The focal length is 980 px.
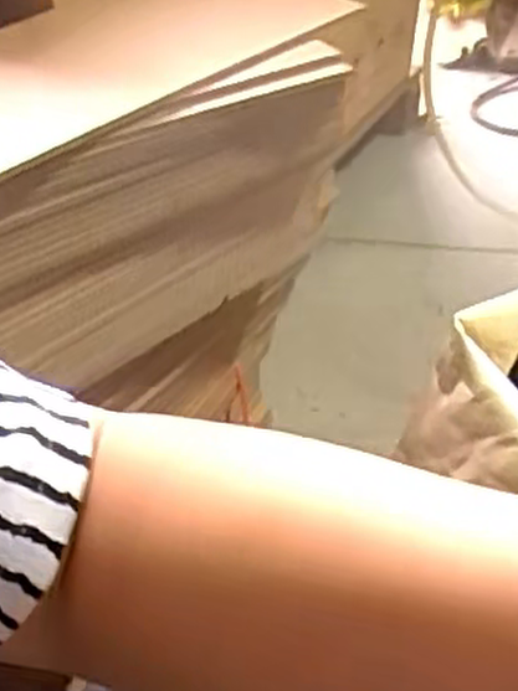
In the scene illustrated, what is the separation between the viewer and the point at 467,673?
21.4 centimetres

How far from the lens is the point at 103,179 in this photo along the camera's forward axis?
718 millimetres

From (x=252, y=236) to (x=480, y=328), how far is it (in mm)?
205

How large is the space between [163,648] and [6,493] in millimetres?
60

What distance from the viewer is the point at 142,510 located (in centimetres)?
26.1

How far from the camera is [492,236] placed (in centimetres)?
164.3

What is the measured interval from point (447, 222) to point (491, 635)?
4.929 ft

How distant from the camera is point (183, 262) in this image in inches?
31.48

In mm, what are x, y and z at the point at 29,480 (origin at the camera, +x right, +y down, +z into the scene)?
(-62, 37, 259)

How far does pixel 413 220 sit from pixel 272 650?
145.9 cm

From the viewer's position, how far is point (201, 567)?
25.0cm

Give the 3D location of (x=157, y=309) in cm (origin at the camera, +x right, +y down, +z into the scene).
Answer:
(-8.6, -3.0, 81.2)

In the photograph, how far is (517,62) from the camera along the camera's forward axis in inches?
81.14

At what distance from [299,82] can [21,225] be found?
261 mm

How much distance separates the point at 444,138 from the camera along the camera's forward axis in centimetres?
184.7

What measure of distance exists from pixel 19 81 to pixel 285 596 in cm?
66.8

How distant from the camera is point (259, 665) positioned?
251 millimetres

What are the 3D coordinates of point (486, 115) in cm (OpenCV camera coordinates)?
(43.6, -44.6, 194.7)
